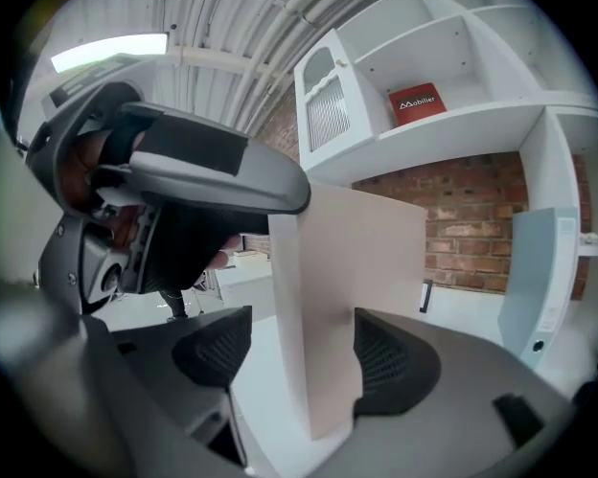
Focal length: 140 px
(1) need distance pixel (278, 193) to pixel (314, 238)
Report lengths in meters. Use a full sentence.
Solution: Between pixel (278, 193) and pixel (314, 238), the distance is 0.042 m.
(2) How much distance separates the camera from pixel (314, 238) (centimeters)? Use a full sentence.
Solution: In camera coordinates, pixel (314, 238) has a depth of 9.9 cm.
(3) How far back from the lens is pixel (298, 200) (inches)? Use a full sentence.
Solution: Measured from the camera, pixel (298, 200) is 3.2 in away.
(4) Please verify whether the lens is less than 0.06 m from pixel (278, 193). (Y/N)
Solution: N
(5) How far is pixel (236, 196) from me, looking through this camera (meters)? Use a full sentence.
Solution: The distance from the camera to pixel (236, 196) is 0.067 m.
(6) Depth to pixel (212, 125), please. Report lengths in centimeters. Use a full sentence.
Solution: Pixel (212, 125) has a depth from the camera of 5.4 cm.
